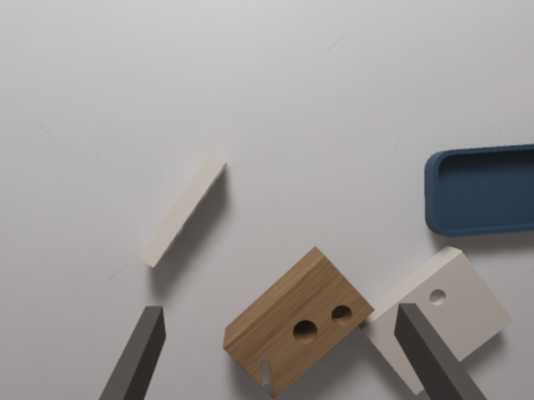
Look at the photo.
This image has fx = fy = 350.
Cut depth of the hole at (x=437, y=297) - 0.005 m
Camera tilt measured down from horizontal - 85°
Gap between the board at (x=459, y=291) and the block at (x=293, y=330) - 0.010 m
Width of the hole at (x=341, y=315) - 0.013 m
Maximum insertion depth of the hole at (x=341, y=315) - 0.010 m
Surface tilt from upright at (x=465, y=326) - 90°
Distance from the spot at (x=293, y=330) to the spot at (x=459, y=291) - 0.108 m
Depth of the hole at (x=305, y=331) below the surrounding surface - 0.020 m
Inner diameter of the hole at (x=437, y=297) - 0.011 m
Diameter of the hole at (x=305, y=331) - 0.015 m
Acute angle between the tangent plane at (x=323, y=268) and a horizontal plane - 0°
